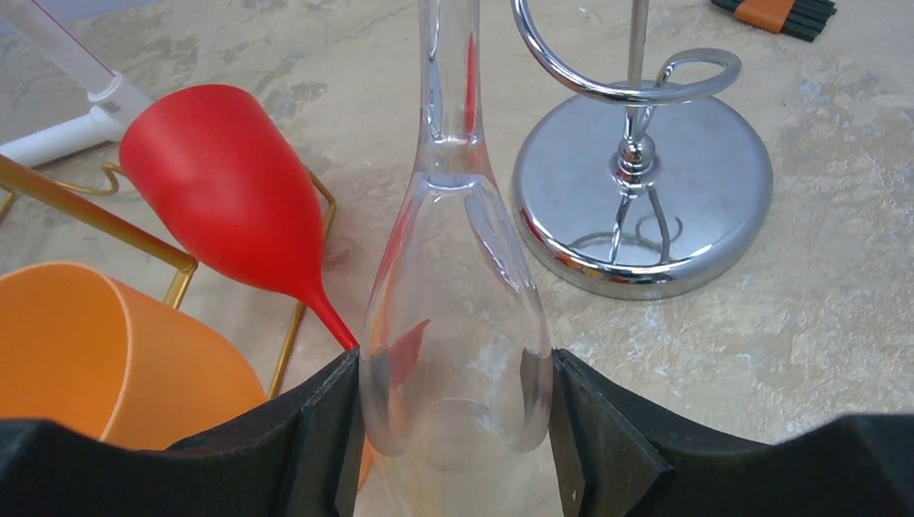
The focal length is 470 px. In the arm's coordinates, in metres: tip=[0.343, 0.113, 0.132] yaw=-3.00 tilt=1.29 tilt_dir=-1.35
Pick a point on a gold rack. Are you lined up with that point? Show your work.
Gold rack: at (21, 180)
Spot straight below the gripper: (518, 410)
Error right in the image: about -0.186 m
Error up in the image: about 0.079 m
Image right, in the arm's axes = (cos(yaw), sin(yaw)) = (cos(-3.00), sin(-3.00)) = (-0.990, -0.141)
Image up, in the arm's axes = (-sin(yaw), cos(yaw)) = (0.141, -0.990)
Move = error right * image right + error up * image up = -0.186 * (-0.990, -0.141) + 0.079 * (0.141, -0.990) = (0.195, -0.052) m
Goal = tip + move = (0.343, 0.113) + (0.195, -0.052) = (0.538, 0.061) m
Distance to move = sqrt(0.195^2 + (-0.052)^2) = 0.202 m
Lined up (within 0.02 m)? 0.202 >= 0.02, so no
